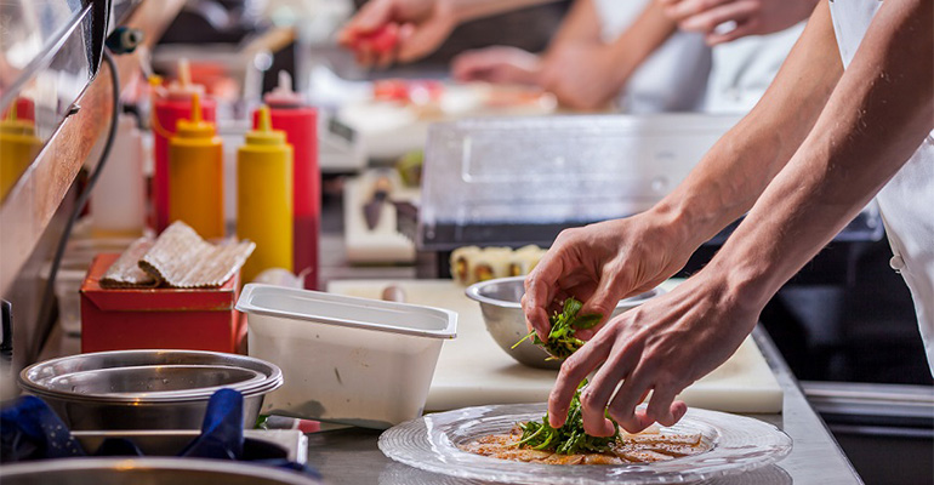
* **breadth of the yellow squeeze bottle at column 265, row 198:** 6 centimeters
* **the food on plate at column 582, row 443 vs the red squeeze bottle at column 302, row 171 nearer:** the food on plate
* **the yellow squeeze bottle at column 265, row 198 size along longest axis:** 17 centimeters
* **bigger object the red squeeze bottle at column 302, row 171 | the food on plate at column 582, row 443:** the red squeeze bottle
